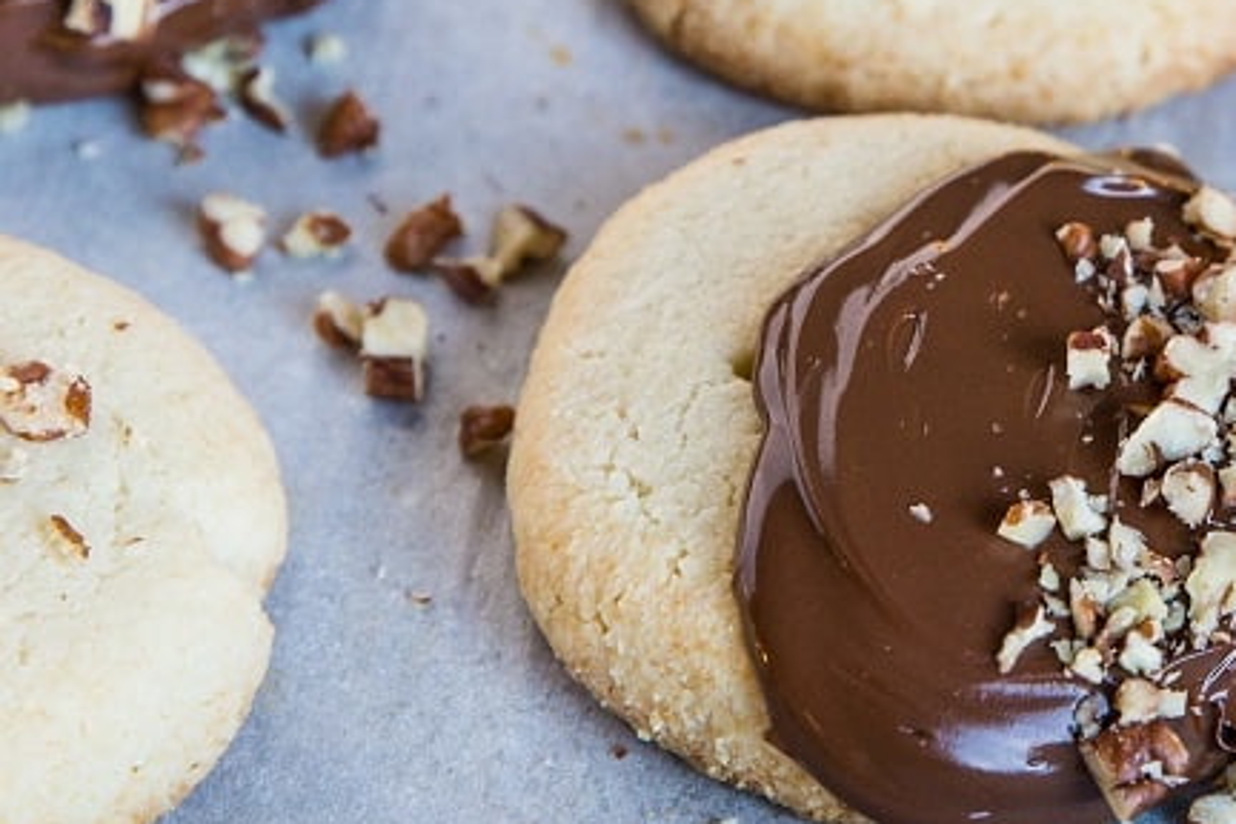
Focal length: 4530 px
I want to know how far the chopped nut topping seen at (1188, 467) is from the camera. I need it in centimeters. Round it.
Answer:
About 33 centimeters.
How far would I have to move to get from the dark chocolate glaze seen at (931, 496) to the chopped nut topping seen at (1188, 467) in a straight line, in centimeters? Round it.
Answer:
It's about 2 centimeters.
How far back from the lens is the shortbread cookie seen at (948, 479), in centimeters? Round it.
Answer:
It's roughly 33 centimeters from the lens.
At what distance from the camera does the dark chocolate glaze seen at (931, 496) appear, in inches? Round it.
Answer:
About 13 inches from the camera.
